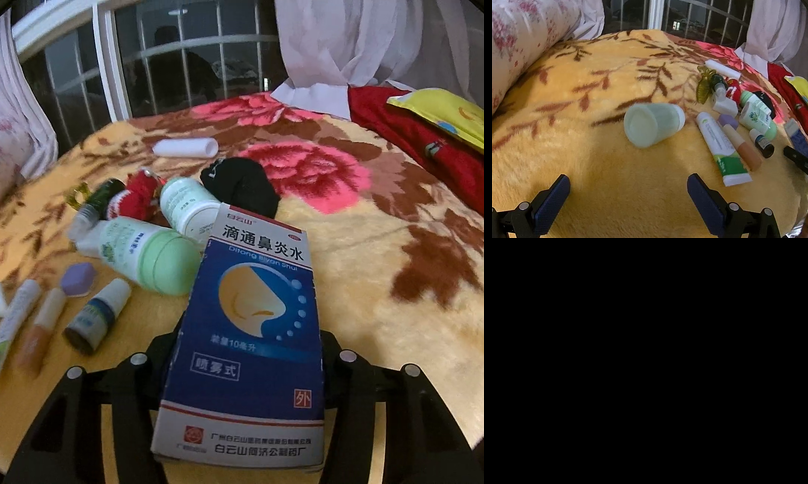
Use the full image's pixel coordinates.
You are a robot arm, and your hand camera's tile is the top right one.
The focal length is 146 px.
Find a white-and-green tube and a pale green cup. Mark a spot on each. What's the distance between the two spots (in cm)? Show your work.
White-and-green tube: at (721, 148), depth ≈ 13.3 cm
Pale green cup: at (653, 124), depth ≈ 12.8 cm
Gap in the image plane ≈ 8.1 cm
Depth gap = 13.3 − 12.8 = 0.5 cm
Total distance = √(gap in the image plane² + depth gap²) = √(8.1² + 0.5²) = 8.1 cm
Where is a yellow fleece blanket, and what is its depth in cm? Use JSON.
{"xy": [585, 162], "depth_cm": 13.0}
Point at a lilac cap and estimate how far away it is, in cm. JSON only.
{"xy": [728, 120], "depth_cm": 19.3}
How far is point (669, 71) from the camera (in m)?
0.288
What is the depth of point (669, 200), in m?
0.111
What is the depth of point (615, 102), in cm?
21.6
